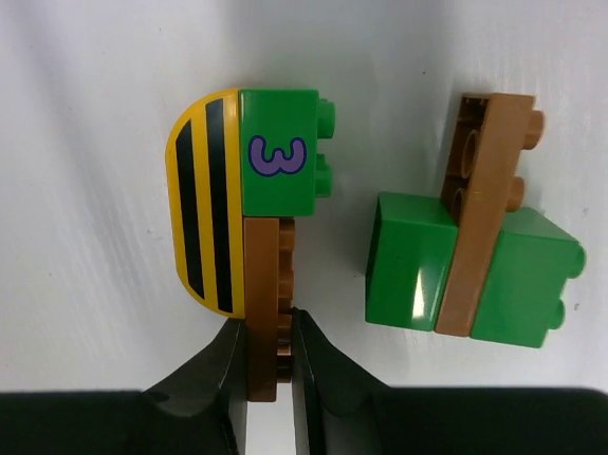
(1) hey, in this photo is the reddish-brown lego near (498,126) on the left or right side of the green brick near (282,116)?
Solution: right
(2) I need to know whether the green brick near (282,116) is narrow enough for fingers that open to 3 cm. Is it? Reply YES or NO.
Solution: YES
